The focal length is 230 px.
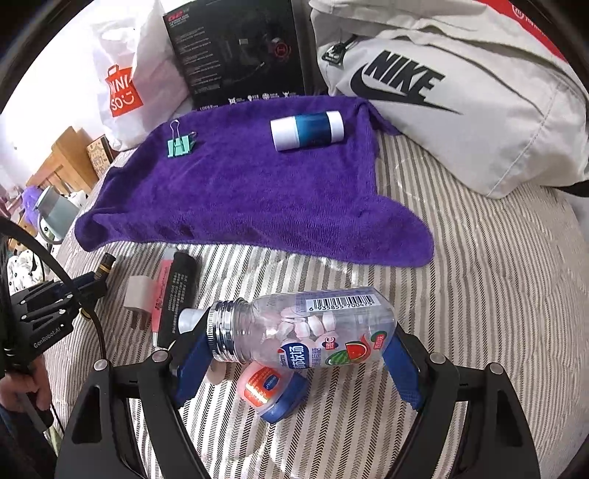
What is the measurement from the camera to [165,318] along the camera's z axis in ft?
0.475

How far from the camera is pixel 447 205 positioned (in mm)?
178

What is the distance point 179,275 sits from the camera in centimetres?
16.1

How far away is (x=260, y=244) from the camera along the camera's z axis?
0.172 meters

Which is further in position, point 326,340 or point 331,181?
point 331,181

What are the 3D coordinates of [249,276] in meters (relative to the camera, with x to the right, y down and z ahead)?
(-0.038, 0.019, 0.169)

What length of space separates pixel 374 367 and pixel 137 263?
9.31 inches

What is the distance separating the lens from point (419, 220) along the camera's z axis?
0.145m

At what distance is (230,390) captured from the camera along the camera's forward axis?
126 mm

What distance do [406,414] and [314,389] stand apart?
0.208 ft

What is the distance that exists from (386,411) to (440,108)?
0.250 metres

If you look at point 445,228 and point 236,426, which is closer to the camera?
point 236,426

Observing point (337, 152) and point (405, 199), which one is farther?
point (337, 152)

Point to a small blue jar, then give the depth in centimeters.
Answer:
(272, 386), 11.0 centimeters

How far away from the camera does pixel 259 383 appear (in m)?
0.112

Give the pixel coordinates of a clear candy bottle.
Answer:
[305, 327]

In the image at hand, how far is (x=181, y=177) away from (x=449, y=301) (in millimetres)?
304

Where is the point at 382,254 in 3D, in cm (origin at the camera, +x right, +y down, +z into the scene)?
(5.7, 0.2, 14.9)

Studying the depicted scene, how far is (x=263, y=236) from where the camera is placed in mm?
157
